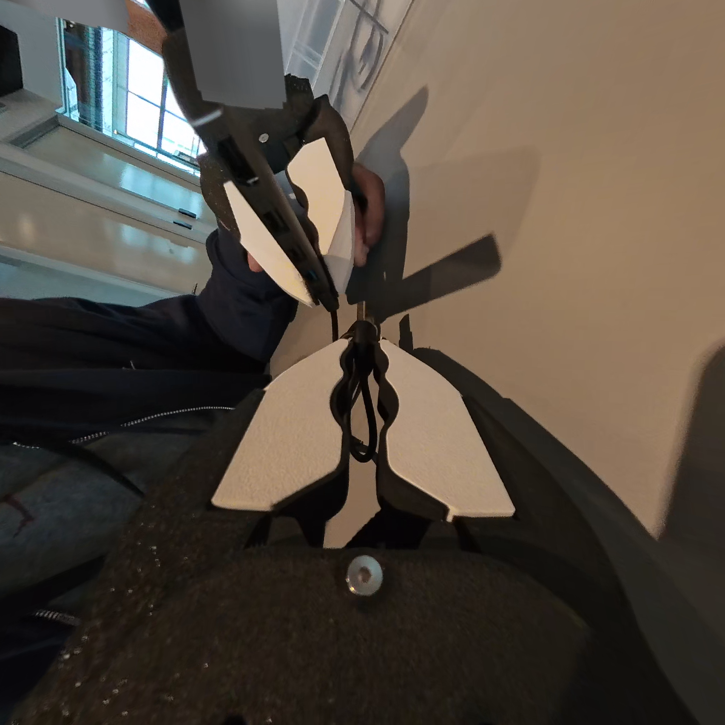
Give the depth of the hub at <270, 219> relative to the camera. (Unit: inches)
About 3.7 in
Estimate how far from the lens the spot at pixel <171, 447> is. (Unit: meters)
About 0.296 m
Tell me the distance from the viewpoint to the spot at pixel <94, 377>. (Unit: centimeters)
About 29.2 cm
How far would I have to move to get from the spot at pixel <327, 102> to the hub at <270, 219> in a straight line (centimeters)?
About 14.1 cm
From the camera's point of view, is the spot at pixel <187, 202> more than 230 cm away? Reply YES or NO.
YES
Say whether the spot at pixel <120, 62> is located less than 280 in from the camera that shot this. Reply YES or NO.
YES
